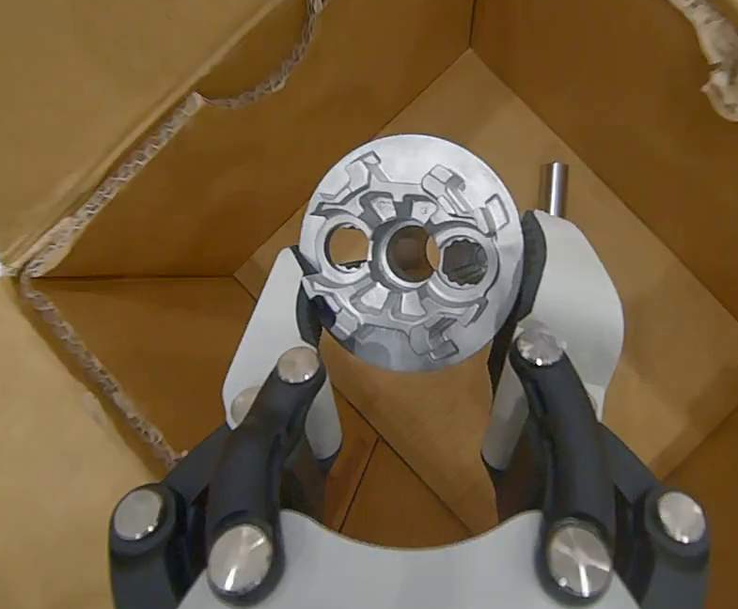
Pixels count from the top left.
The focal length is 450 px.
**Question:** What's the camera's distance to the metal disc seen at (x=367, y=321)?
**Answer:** Roughly 11.6 cm.

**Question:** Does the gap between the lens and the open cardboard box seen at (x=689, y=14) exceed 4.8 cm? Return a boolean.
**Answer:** True

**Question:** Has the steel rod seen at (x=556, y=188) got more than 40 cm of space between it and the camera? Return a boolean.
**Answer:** False

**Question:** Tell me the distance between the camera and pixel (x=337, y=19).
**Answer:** Roughly 16.1 cm.

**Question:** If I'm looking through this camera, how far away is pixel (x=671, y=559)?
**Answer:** Roughly 6.3 cm.

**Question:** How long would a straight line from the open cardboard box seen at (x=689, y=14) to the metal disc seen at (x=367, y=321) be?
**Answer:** Roughly 14.0 cm.

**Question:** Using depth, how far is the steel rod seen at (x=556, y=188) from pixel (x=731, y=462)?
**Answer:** Roughly 18.6 cm.

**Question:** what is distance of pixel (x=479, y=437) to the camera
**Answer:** Roughly 29.7 cm.

